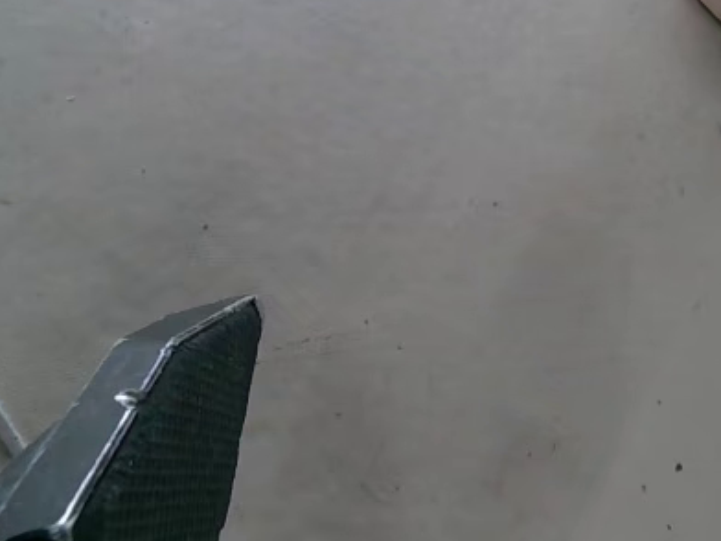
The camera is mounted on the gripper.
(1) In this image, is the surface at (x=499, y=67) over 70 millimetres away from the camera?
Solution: Yes.
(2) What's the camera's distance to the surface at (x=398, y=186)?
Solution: ~146 millimetres.
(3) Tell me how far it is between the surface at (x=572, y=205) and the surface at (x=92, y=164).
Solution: ~95 millimetres.
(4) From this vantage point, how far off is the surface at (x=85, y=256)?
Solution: ~135 millimetres.
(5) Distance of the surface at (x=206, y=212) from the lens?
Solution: ~141 millimetres.
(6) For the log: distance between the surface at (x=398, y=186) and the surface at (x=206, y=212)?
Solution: ~37 millimetres.
